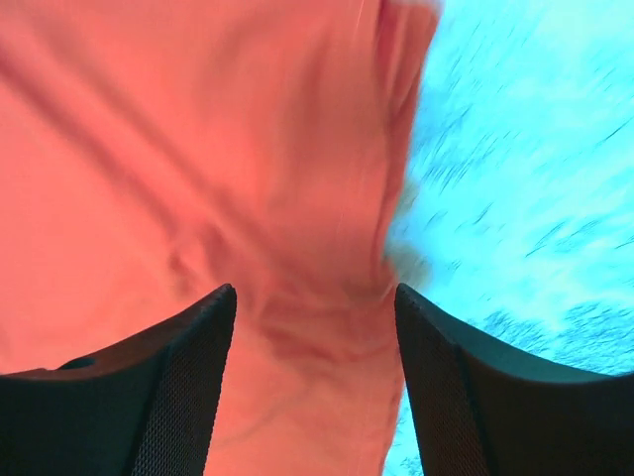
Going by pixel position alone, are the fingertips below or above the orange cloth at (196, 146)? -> Below.
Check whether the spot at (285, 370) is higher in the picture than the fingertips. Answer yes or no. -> No.
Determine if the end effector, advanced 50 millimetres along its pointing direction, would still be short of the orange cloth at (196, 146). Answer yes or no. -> Yes.
